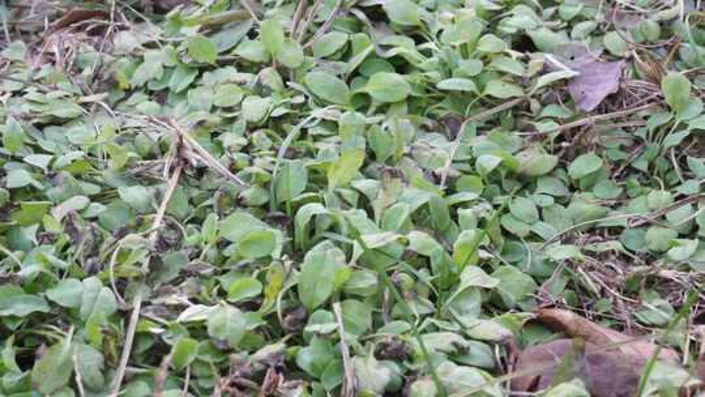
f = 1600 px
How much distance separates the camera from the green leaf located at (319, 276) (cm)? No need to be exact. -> Approximately 57 centimetres.
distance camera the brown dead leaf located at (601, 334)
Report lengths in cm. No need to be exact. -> Looks like 58 centimetres.
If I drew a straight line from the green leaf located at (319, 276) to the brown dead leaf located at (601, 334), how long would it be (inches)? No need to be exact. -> Around 4 inches.
